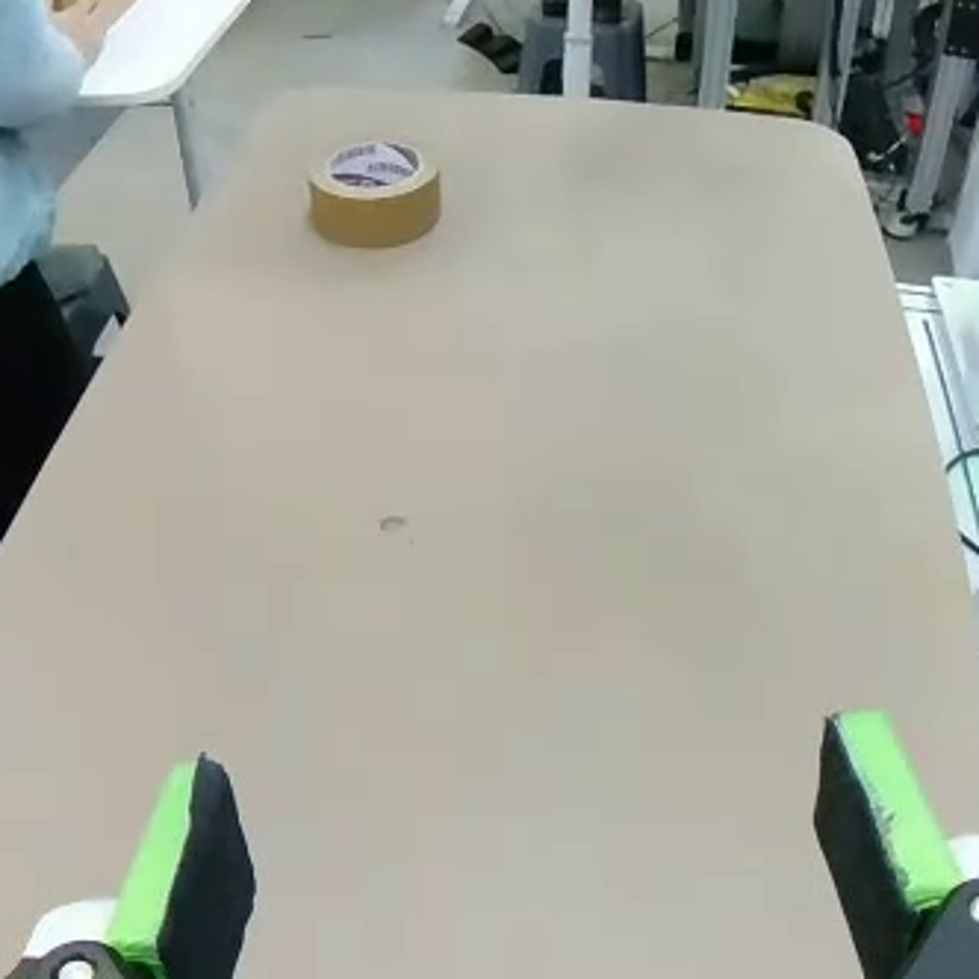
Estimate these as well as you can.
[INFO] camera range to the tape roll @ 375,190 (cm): 82
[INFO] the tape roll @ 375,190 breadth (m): 0.10
